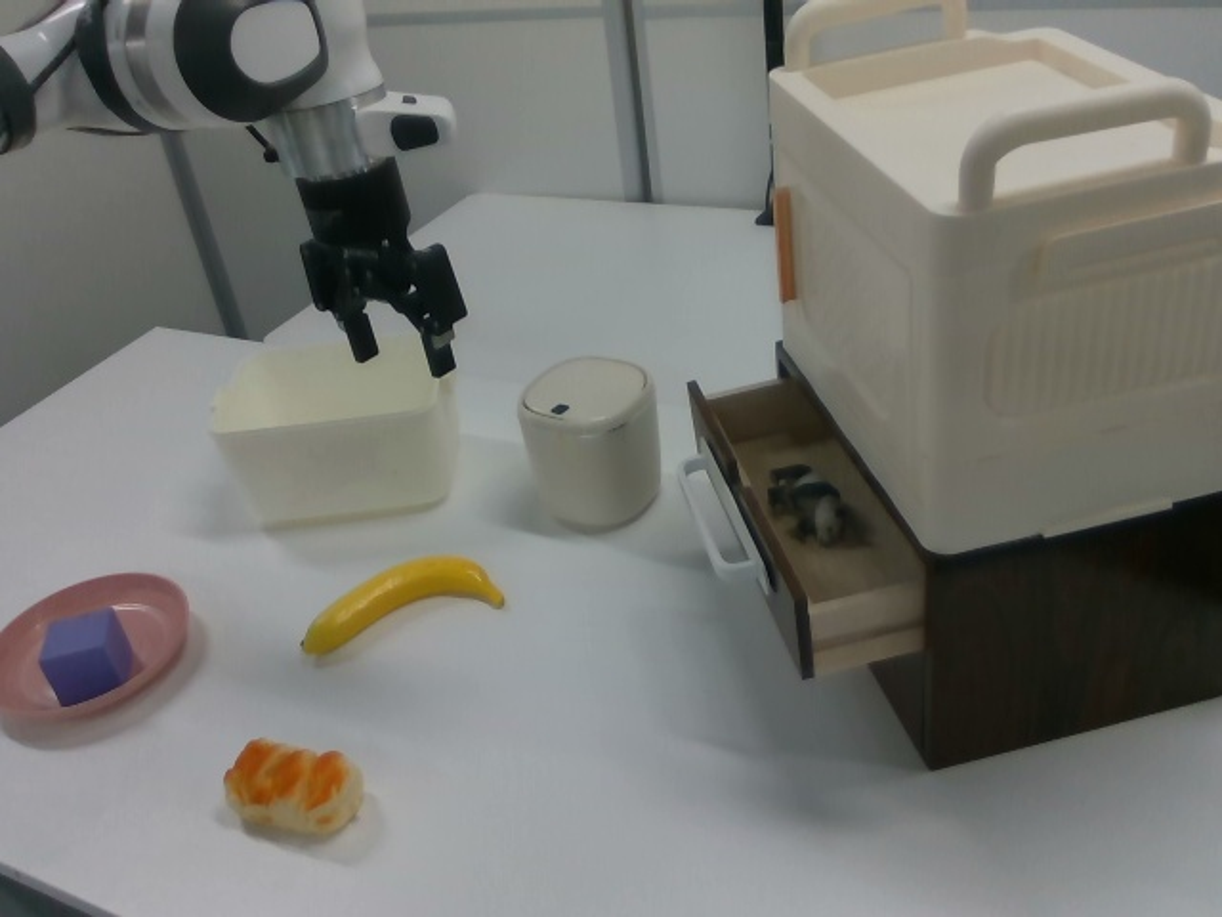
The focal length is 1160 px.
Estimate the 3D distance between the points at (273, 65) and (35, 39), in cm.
15.3
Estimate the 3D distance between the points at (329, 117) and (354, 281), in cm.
14.2
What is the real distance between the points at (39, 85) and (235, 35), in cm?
13.6
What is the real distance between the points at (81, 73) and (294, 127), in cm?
13.6
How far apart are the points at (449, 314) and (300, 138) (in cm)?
16.1
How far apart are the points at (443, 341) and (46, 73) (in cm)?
31.7
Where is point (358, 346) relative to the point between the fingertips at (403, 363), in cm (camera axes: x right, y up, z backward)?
-4.0, 1.5, -1.5
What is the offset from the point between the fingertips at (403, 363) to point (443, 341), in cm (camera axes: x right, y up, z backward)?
3.9, 1.4, 4.5
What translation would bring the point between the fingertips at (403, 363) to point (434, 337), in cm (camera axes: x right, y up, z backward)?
3.3, 1.6, 5.3
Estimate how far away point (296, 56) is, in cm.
73.7
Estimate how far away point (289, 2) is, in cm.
72.7
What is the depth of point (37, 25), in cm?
73.8
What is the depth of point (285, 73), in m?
0.731
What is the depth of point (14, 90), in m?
0.711
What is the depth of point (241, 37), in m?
0.704
